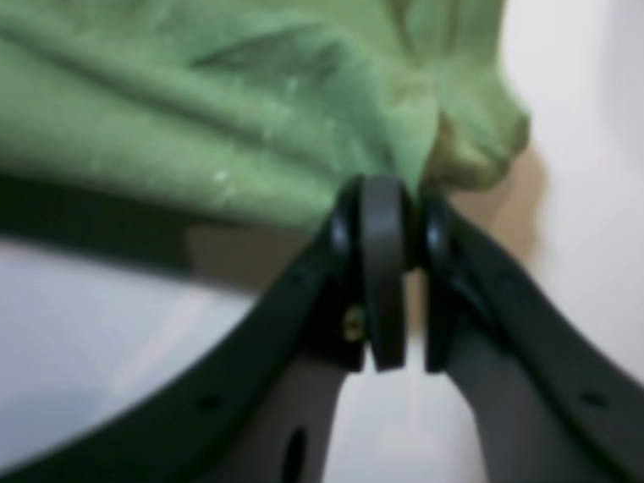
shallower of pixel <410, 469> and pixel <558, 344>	Pixel <558, 344>
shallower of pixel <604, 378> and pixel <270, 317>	Pixel <604, 378>
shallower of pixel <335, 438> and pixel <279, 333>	Pixel <279, 333>
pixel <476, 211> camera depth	18.3 cm
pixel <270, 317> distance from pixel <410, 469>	15.8 cm
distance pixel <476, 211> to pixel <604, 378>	13.4 cm
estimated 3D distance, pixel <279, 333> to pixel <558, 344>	4.2 cm
